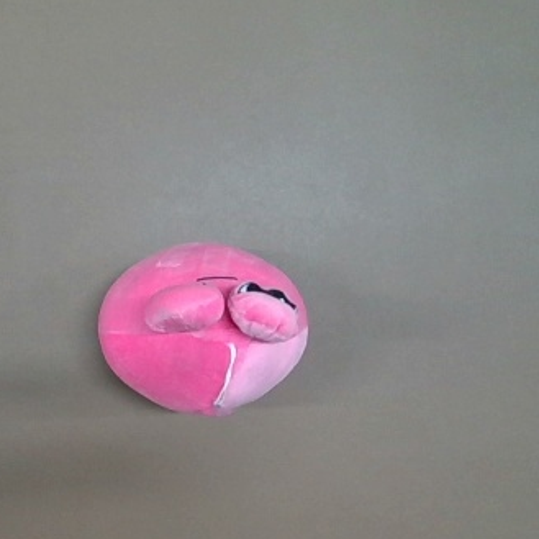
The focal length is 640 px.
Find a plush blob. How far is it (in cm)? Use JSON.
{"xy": [202, 323], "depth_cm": 46.9}
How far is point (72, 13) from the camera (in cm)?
60.7
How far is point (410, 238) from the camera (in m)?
0.639
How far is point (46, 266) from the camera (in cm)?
64.3
